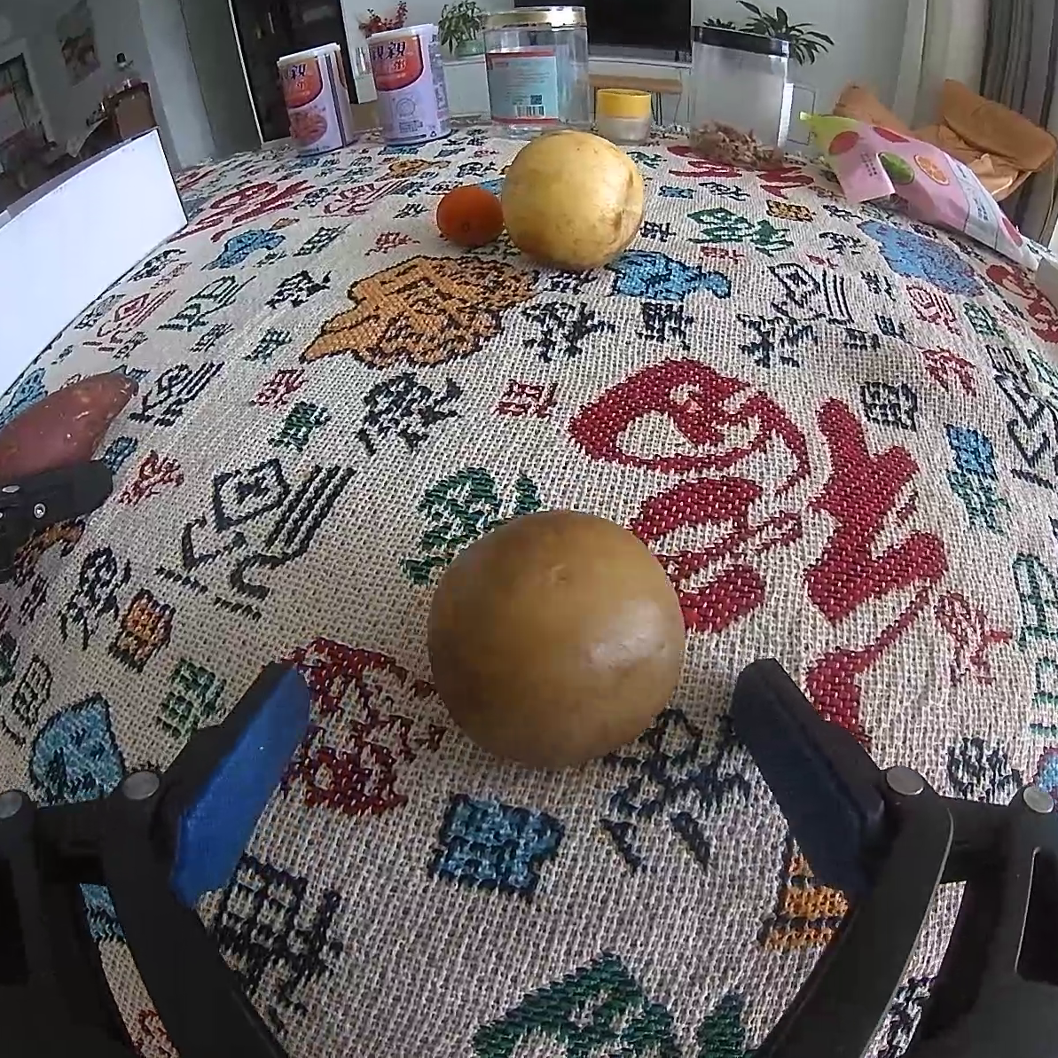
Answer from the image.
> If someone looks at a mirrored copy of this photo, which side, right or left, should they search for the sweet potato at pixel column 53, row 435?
right
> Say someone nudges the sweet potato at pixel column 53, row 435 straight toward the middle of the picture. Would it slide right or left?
right
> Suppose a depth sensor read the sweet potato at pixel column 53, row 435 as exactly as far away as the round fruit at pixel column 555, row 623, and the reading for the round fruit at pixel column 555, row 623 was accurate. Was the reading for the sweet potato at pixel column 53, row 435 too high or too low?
too low
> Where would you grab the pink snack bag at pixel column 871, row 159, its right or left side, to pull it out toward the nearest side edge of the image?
right
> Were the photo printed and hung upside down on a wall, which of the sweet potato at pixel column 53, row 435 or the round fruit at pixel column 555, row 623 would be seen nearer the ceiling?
the round fruit
